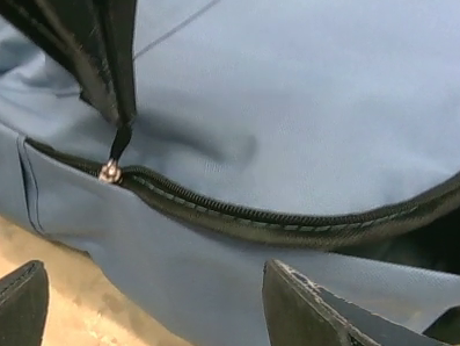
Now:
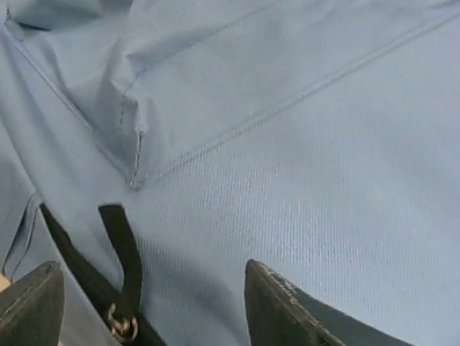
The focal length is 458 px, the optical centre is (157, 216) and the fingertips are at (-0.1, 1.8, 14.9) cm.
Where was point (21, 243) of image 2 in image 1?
[30, 184]
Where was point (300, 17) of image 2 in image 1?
out of view
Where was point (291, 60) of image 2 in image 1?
out of view
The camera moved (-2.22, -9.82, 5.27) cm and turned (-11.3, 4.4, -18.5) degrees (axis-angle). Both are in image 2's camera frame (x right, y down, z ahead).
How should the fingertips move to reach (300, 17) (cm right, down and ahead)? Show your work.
Match in image 1: out of view, so can't triangulate
Depth by eye ≈ 20.4 cm
Right of the camera = (x - centre x) * depth / focal length = (300 - 157) * 20.4 / 458 = 6.4 cm
Down from the camera = (y - centre y) * depth / focal length = (17 - 216) * 20.4 / 458 = -8.9 cm
From the fingertips = (right, down, depth) - fingertips = (6.4, -8.9, 20.4) - (-0.1, 1.8, 14.9) = (6.5, -10.7, 5.5) cm
Between the fingers? no
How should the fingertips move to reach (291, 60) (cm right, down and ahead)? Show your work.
Match in image 1: out of view, so can't triangulate
Depth by eye ≈ 20.1 cm
Right of the camera = (x - centre x) * depth / focal length = (291 - 157) * 20.1 / 458 = 5.9 cm
Down from the camera = (y - centre y) * depth / focal length = (60 - 216) * 20.1 / 458 = -6.8 cm
From the fingertips = (right, down, depth) - fingertips = (5.9, -6.8, 20.1) - (-0.1, 1.8, 14.9) = (6.0, -8.6, 5.2) cm
Between the fingers? no
